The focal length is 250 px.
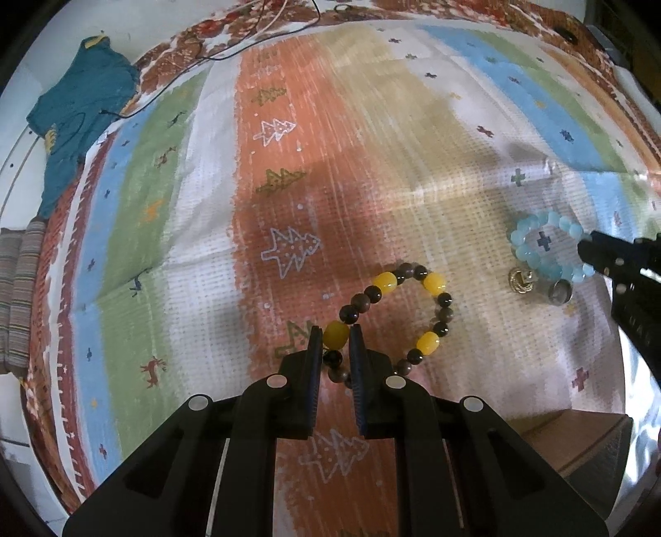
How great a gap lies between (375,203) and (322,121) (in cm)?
10.6

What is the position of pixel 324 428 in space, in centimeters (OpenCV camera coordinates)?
(-0.6, 9.1, 12.8)

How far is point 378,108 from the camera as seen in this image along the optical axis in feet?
0.664

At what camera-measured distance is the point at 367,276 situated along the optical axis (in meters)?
0.159

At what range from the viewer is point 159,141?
247 millimetres

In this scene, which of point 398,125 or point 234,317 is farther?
point 398,125

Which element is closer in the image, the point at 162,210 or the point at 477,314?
the point at 477,314

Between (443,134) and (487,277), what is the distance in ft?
0.416

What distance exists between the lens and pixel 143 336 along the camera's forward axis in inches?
6.44

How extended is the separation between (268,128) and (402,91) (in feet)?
0.467

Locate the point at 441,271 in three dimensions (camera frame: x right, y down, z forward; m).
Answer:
(0.068, -0.001, 0.153)

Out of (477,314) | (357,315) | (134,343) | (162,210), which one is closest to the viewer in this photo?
(357,315)

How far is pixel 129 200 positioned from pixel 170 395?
0.754 feet

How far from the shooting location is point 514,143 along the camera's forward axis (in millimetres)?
169

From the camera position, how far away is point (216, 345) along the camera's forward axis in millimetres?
153

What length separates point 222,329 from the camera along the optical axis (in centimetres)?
15.6

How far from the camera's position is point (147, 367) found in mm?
156
